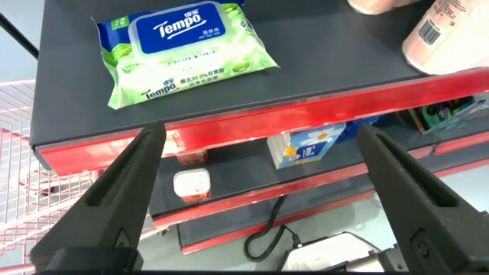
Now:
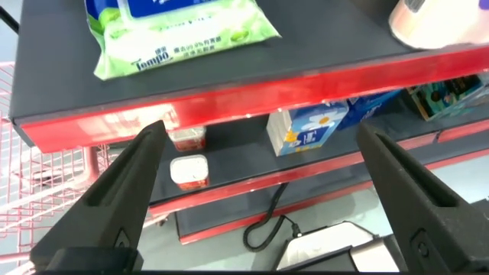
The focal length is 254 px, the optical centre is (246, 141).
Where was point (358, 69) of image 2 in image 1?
[352, 96]
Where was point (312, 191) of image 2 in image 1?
[313, 201]
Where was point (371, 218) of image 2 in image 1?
[371, 227]
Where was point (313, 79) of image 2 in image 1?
[310, 105]
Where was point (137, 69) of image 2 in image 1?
[147, 98]
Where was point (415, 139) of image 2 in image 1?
[412, 152]
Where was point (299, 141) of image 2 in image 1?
[298, 155]
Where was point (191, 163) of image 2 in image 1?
[193, 176]
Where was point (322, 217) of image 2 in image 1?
[322, 227]
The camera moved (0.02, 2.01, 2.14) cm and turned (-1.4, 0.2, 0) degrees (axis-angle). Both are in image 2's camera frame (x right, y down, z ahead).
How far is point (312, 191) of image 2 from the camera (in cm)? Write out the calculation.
In image 1: (313, 201)
Lens distortion: small
Corrected for the turn = (313, 201) rotated by (1.4, -0.2, 0) degrees = (312, 194)
Parallax in y = 194 - 191 = 3 px, too small to triangulate
Estimated depth ≈ 107.4 cm
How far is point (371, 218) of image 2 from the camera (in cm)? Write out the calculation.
In image 1: (371, 227)
Lens distortion: small
Corrected for the turn = (371, 227) rotated by (1.4, -0.2, 0) degrees = (369, 220)
Parallax in x = 369 - 371 = -2 px, too small to triangulate
Estimated depth ≈ 118.8 cm
